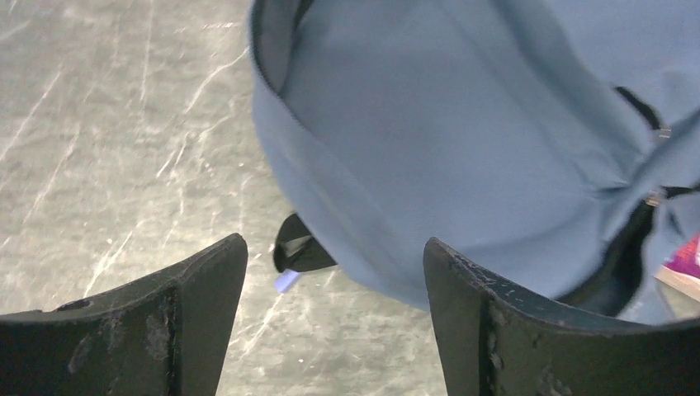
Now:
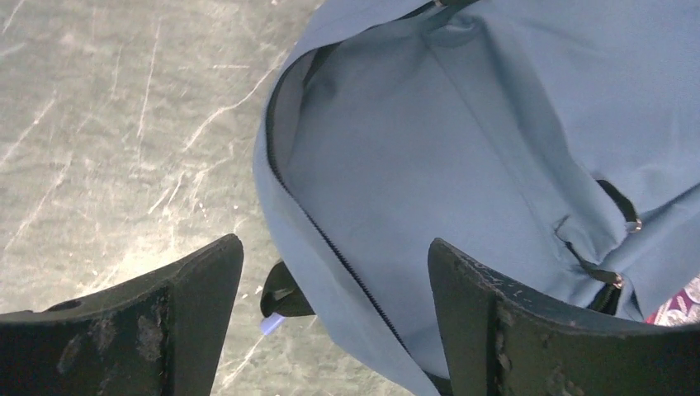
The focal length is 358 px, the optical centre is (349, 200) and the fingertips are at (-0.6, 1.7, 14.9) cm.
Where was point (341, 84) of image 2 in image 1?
[333, 24]
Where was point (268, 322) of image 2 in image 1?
[283, 280]
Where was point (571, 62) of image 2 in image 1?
out of view
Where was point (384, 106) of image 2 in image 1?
[379, 43]
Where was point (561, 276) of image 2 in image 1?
[588, 204]
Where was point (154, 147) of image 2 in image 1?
[157, 110]
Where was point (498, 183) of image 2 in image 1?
[508, 115]
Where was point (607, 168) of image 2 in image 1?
[622, 78]
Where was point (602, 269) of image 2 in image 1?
[633, 187]
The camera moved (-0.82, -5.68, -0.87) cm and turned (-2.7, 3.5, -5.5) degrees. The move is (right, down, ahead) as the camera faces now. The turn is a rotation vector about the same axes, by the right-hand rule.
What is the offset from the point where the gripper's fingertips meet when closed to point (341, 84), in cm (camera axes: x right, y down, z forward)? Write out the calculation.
In image 1: (333, 24)
Lens distortion: small
Without the rotation = (333, 24) rotated by (2.7, -3.5, 5.5) degrees = (329, 0)
Parallax in y = 0 - 84 = -84 px
Pixels from centre = 0 - 200 = -200 px
Depth = (focal length * move down - pixels from centre * move ahead) / parallax = (358 * (-5.68) - (-200) * (-0.87)) / (-84) = (-2033.44 - 174) / (-84) = -2207.44 / (-84) = 26.3 cm
Right of the camera = (x - centre x) * depth / focal length = (341 - 349) * 26.3 / 358 = -0.6 cm
Down from the camera = (y - centre y) * depth / focal length = (84 - 200) * 26.3 / 358 = -8.5 cm
Offset = (right, down, depth) - fingertips = (-0.6, -8.5, 26.3) - (-0.6, 1.7, 14.9) = (0.0, -10.2, 11.4) cm
Between the fingers? no
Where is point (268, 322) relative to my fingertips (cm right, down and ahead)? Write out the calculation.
In image 1: (283, 280)
Lens distortion: small
Without the rotation = (283, 280) rotated by (2.7, -3.5, 5.5) degrees = (254, 256)
Parallax in y = 256 - 322 = -66 px
Pixels from centre = 256 - 200 = 56 px
Depth = (focal length * move down - pixels from centre * move ahead) / parallax = (358 * (-5.68) - 56 * (-0.87)) / (-66) = (-2033.44 - (-48.72)) / (-66) = -1984.72 / (-66) = 30.1 cm
Right of the camera: about -6.8 cm
Down from the camera: about 10.4 cm
Offset = (right, down, depth) - fingertips = (-6.8, 10.4, 30.1) - (-0.6, 1.7, 14.9) = (-6.2, 8.7, 15.2) cm
Between the fingers? no
